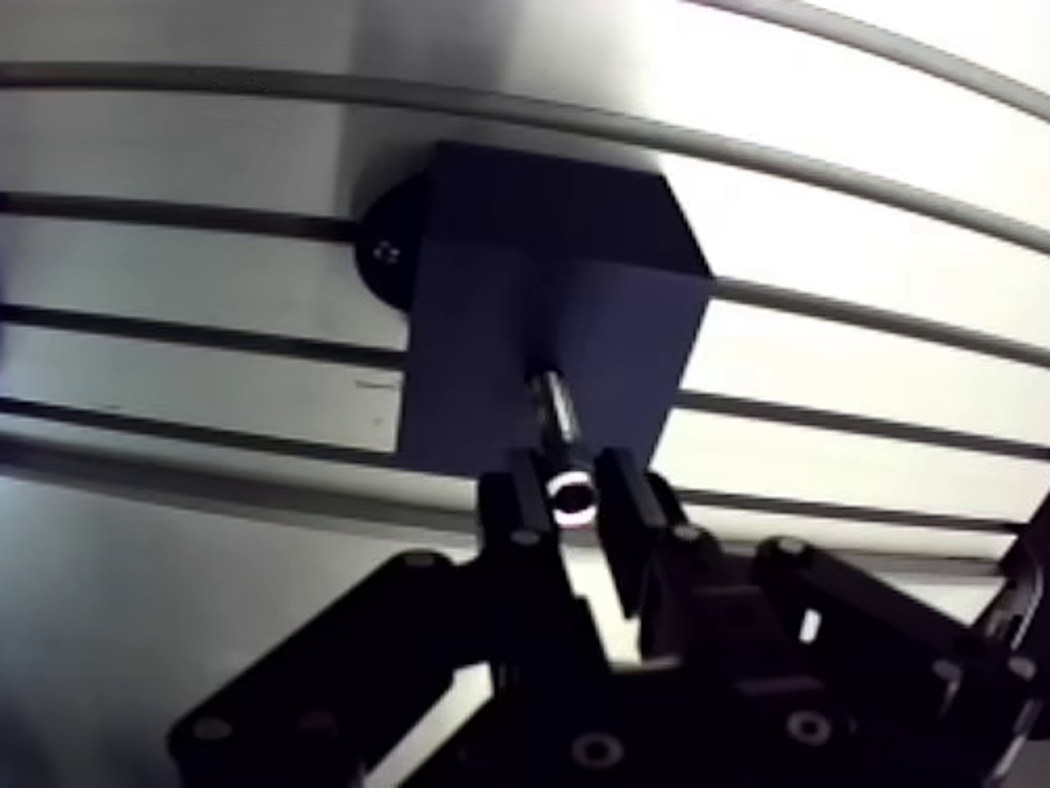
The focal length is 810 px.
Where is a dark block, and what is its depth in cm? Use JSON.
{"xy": [562, 263], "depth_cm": 19.0}
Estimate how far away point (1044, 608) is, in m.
1.899
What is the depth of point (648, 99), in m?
0.229
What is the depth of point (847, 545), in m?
0.346
